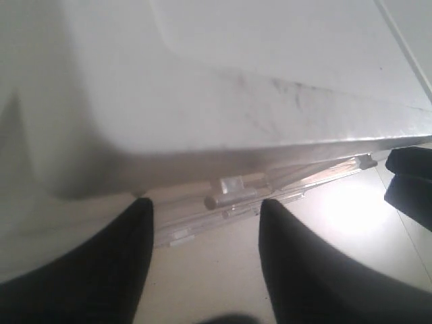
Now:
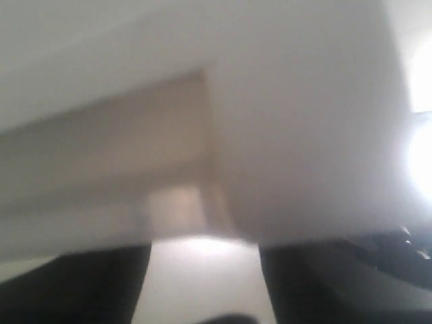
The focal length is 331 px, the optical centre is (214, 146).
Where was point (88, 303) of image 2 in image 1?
on the gripper
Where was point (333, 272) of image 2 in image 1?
on the gripper
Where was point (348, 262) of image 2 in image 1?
on the gripper
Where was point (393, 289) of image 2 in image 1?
on the gripper
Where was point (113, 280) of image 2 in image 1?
on the gripper
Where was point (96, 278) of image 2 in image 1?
on the gripper
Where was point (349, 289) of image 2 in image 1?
on the gripper
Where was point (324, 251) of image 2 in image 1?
on the gripper
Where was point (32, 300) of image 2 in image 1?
on the gripper
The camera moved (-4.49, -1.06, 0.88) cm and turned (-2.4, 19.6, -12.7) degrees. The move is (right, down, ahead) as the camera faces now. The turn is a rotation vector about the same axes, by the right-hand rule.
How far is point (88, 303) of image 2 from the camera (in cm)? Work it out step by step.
In image 1: it moves with the camera, so can't triangulate
Estimated depth ≈ 5.6 cm
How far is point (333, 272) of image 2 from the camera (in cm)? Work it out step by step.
In image 1: it moves with the camera, so can't triangulate
Estimated depth ≈ 7.2 cm
